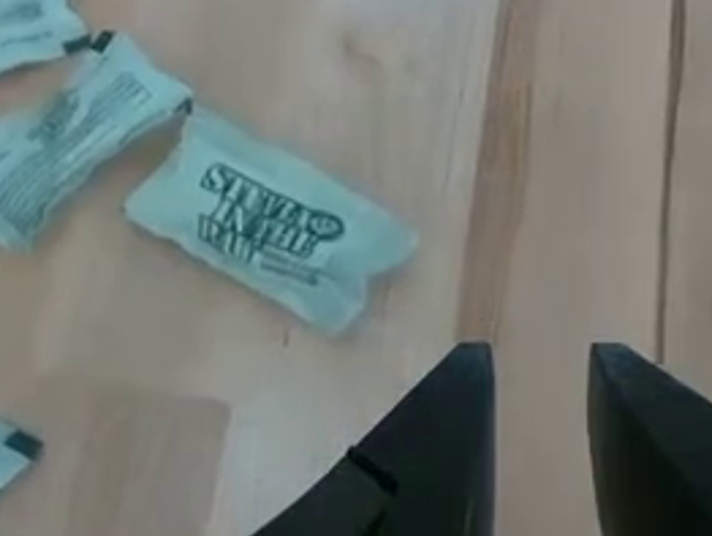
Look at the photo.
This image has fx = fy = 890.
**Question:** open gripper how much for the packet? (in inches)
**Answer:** around 1.2 inches

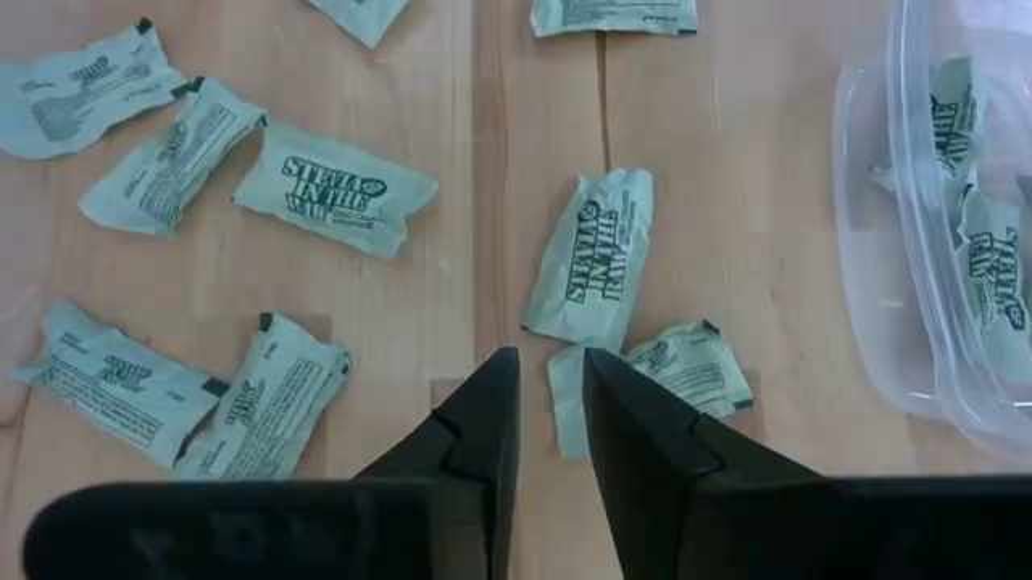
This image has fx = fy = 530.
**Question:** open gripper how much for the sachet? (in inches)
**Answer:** around 1.2 inches

